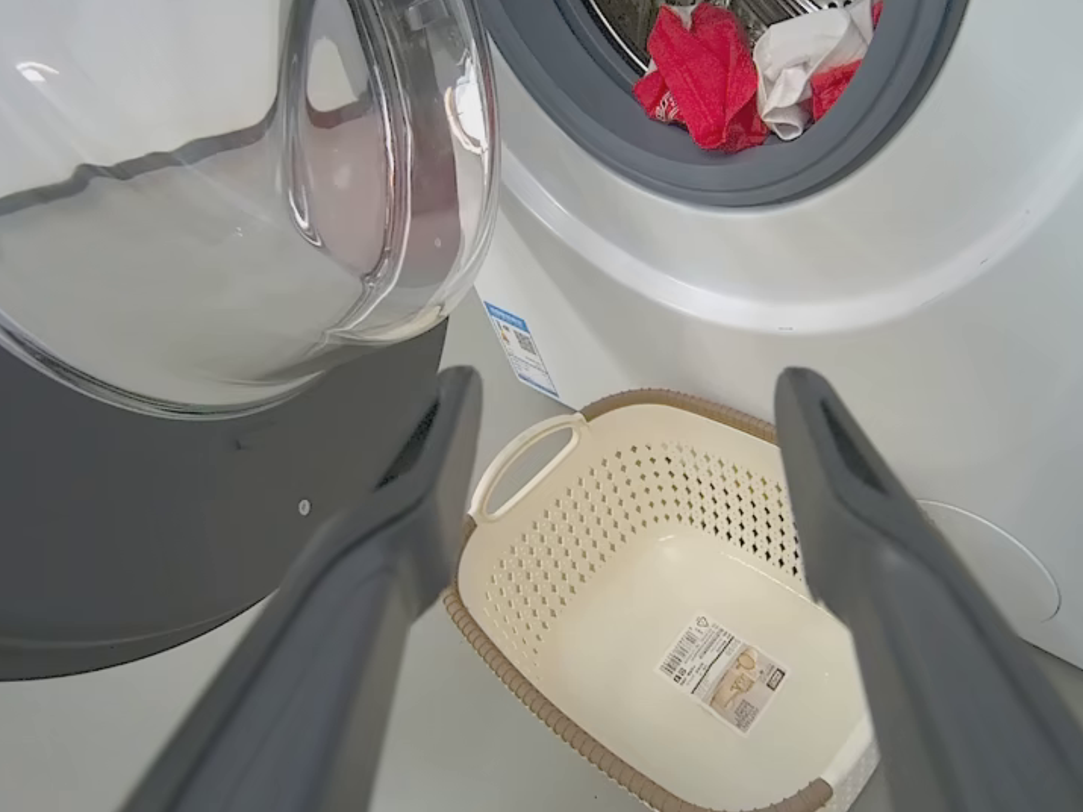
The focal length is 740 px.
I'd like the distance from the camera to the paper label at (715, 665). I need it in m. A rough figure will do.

About 0.55m.

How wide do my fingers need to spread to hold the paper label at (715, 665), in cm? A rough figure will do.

About 5cm.

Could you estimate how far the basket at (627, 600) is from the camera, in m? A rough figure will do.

About 0.61m.

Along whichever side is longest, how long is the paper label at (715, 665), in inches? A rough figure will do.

About 3in.

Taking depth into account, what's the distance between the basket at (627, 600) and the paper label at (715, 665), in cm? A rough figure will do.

About 9cm.

